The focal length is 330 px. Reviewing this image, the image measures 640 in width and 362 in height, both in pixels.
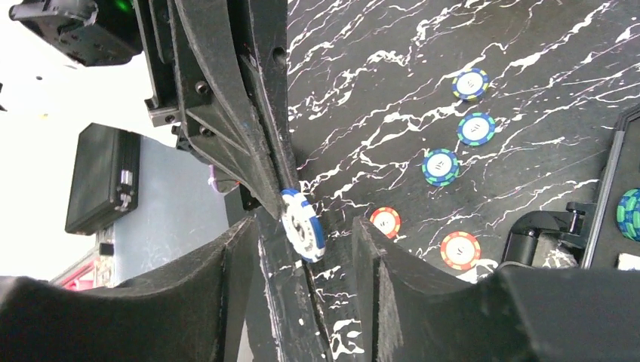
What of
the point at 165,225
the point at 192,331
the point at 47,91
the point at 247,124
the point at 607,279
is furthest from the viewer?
the point at 165,225

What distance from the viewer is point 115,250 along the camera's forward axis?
0.75m

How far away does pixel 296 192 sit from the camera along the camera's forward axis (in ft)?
0.53

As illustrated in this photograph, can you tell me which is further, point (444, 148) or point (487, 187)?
point (444, 148)

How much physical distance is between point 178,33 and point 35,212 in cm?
108.3

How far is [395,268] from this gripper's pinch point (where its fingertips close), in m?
0.07

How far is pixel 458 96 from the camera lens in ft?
1.27

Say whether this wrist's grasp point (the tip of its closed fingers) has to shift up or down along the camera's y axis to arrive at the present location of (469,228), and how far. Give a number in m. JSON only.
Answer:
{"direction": "down", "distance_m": 0.030}

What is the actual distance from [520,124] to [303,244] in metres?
0.30

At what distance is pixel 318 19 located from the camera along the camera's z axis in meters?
0.57

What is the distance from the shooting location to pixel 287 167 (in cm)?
16.9

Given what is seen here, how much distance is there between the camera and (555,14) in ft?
1.17

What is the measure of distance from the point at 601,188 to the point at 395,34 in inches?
12.92

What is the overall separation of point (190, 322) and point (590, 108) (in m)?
0.40

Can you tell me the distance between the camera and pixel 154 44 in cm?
16.6

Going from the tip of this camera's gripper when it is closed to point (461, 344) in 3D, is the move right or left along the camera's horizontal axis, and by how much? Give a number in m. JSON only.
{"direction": "right", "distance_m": 0.027}

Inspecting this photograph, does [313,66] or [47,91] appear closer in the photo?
[47,91]

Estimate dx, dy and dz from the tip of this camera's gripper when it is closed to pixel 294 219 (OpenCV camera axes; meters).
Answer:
(-0.005, 0.000, 0.018)

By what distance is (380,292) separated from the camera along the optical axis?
0.08 metres

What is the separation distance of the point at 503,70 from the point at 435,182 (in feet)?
0.49

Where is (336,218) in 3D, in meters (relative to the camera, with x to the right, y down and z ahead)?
(0.021, 0.046, 0.443)

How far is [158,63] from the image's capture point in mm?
175

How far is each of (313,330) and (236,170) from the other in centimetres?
30.4

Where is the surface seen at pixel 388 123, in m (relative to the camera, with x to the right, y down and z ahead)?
(0.090, -0.082, 0.438)

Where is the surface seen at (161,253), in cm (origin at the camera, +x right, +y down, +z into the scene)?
(-31.5, 13.8, 64.6)

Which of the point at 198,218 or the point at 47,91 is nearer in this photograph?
the point at 47,91

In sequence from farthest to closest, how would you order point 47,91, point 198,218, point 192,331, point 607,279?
point 198,218 → point 47,91 → point 192,331 → point 607,279
